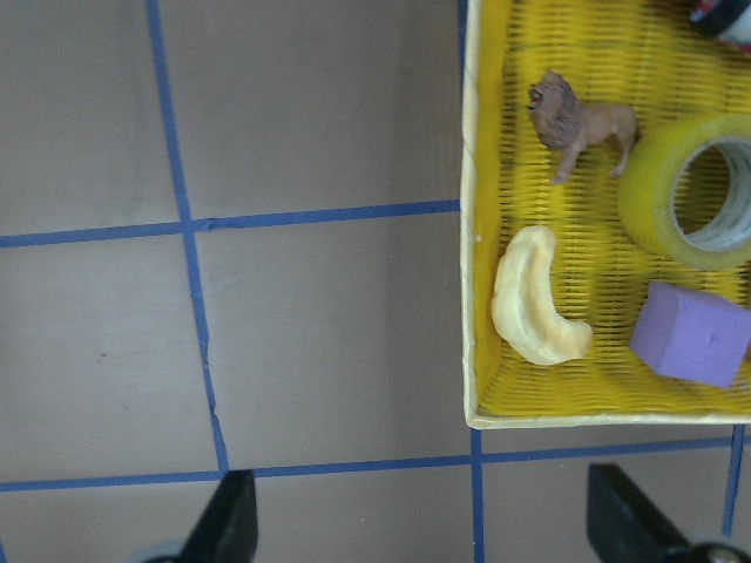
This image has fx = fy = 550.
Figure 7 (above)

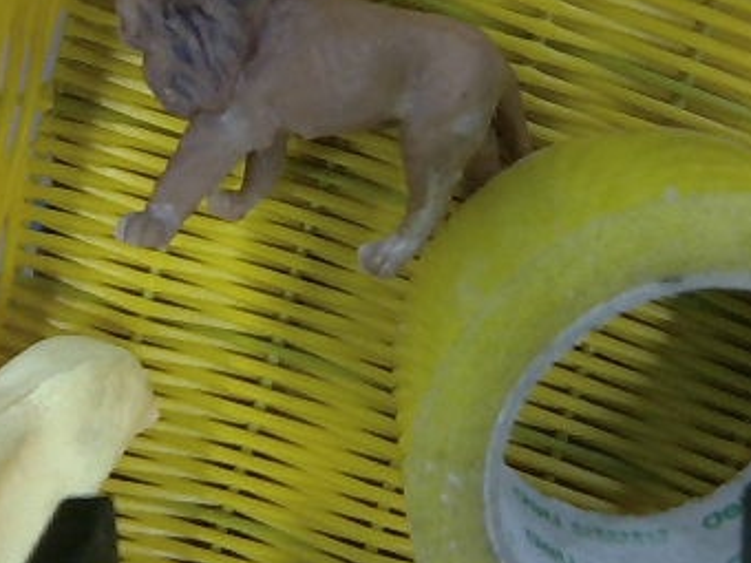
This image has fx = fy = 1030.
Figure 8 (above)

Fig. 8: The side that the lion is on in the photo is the left.
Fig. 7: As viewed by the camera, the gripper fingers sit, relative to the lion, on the left.
